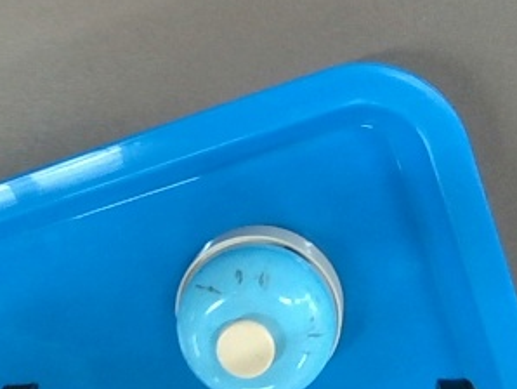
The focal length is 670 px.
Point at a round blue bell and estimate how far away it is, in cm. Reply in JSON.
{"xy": [259, 316], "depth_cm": 22.8}
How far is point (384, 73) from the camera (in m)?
0.22
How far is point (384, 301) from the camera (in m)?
0.26
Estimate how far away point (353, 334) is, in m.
0.27
